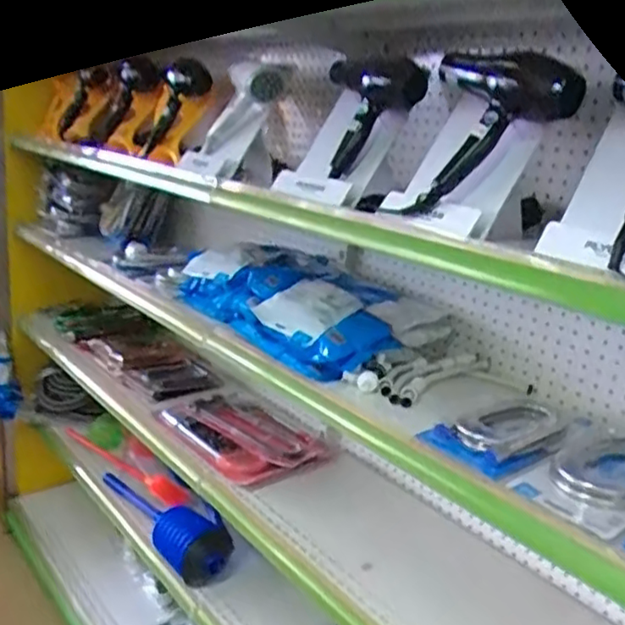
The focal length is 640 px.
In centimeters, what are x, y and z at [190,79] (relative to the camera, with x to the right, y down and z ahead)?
(-28.0, -53.5, 146.5)

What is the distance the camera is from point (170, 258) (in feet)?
6.129

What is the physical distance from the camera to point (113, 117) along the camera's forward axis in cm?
177.2

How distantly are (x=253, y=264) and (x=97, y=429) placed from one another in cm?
134.4

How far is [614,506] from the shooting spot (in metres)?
0.799

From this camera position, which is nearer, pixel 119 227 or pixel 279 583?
pixel 279 583

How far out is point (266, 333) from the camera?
1192 millimetres

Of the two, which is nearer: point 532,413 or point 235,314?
point 532,413

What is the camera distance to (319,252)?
5.049 feet

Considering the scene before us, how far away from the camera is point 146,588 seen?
2262mm

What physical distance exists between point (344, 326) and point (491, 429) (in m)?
0.365

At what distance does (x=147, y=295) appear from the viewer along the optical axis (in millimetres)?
1918

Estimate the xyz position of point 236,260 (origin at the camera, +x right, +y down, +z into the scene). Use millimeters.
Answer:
(-163, -112, 1374)

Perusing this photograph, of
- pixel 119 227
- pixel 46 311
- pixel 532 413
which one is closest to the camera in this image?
pixel 532 413

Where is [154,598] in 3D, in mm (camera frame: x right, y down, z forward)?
(-549, 993, 2220)

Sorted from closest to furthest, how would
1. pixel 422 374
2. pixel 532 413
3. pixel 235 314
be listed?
pixel 532 413 < pixel 422 374 < pixel 235 314

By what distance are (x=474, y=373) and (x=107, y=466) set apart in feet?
5.120

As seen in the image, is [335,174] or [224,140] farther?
[224,140]

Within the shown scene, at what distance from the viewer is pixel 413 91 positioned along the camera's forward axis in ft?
3.624

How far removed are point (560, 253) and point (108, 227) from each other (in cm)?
179.1

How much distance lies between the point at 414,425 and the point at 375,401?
0.257 feet

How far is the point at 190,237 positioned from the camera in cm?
184.5

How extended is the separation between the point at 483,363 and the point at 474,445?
39.8 cm
